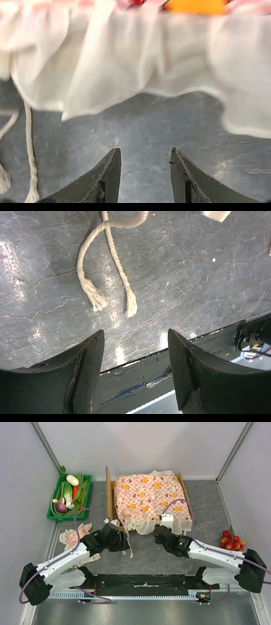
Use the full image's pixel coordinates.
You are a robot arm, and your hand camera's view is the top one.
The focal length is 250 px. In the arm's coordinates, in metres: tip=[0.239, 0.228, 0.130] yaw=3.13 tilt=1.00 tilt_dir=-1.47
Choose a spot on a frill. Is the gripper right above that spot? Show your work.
Frill: pixel (152, 69)
Going straight down, the gripper lands at: (165, 153)
Gap right in the picture ≈ 0.001 m
Gap up in the picture ≈ 0.063 m
Picture right, in the arm's axes = (cos(yaw), sin(yaw)) = (cos(3.13), sin(3.13)) = (-1.000, 0.012)
Picture up, in the arm's axes = (-sin(yaw), cos(yaw)) = (-0.012, -1.000)
Move = gap right × picture right + gap up × picture up = 0.001 × (-1.000, 0.012) + 0.063 × (-0.012, -1.000) = (-0.002, -0.063) m
Goal = tip + move = (0.239, 0.228) + (-0.002, -0.063) = (0.237, 0.165) m
Distance to move = √((-0.002)² + (-0.063)²) = 0.063 m
Lined up (within 0.02 m)? 0.063 ≥ 0.02, so no
